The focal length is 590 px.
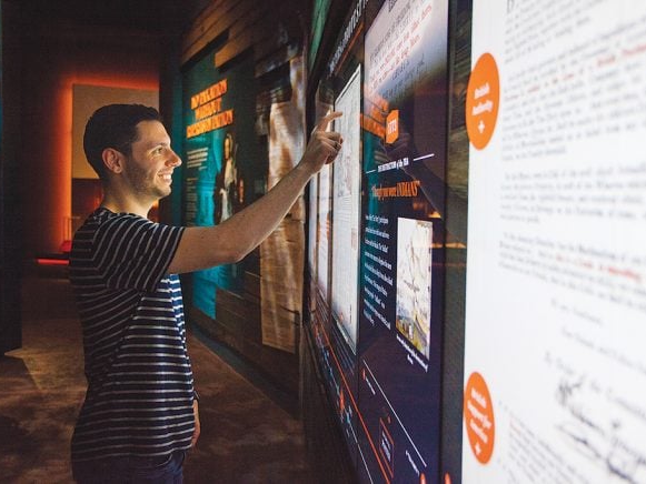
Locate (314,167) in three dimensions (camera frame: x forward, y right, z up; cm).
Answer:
(161, -2, 21)

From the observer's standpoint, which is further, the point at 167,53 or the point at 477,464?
the point at 167,53

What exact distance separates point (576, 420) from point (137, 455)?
1393 mm

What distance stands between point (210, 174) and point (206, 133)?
1.65 feet

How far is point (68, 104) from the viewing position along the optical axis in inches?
440

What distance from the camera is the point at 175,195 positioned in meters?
7.30

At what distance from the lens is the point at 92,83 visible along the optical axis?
11.0 m

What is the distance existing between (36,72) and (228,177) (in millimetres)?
7295

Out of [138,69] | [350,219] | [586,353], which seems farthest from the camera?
[138,69]

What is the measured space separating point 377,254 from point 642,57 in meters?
1.00

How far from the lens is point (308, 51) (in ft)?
12.3

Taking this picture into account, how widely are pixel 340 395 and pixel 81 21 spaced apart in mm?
10349

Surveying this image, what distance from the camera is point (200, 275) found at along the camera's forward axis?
6.58 meters

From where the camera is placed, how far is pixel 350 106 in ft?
6.32

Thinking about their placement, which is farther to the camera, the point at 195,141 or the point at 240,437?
the point at 195,141

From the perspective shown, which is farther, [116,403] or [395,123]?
[116,403]

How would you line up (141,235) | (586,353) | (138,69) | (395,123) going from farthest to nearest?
1. (138,69)
2. (141,235)
3. (395,123)
4. (586,353)

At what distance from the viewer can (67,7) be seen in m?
9.61

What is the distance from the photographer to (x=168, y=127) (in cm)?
740

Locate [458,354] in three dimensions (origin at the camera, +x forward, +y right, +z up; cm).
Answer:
(86, 20, -16)

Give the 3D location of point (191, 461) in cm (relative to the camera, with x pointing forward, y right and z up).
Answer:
(350, -77, -130)

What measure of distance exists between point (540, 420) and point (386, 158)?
2.71ft

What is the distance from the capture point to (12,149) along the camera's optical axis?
610 cm
